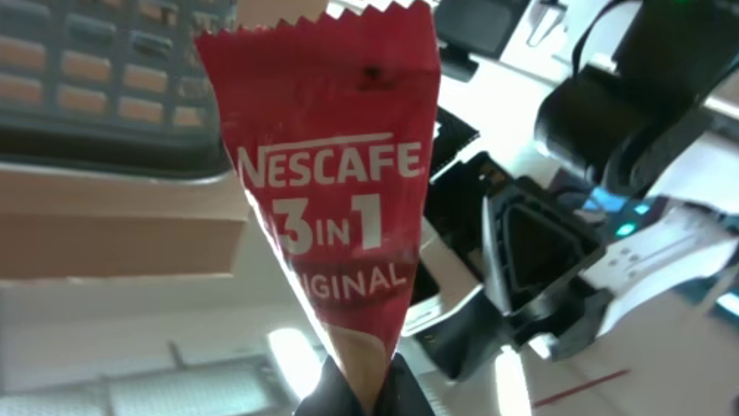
camera depth of the point at x=317, y=86: 0.08 metres
camera depth of the point at x=199, y=292: 2.38 metres
camera depth of the point at x=701, y=319: 3.15 metres
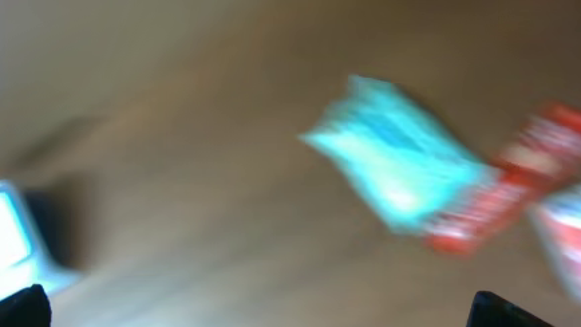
camera depth of the point at x=301, y=248: 0.40 metres
camera depth of the point at x=67, y=8: 0.36 metres
camera depth of the point at x=303, y=213: 0.41 metres
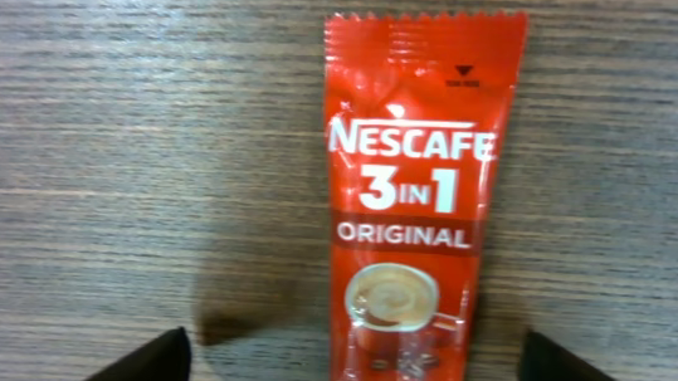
camera depth of the point at x=316, y=74: 0.08 metres
camera depth of the point at x=512, y=93: 0.07 metres
camera depth of the point at x=312, y=133: 0.08 metres
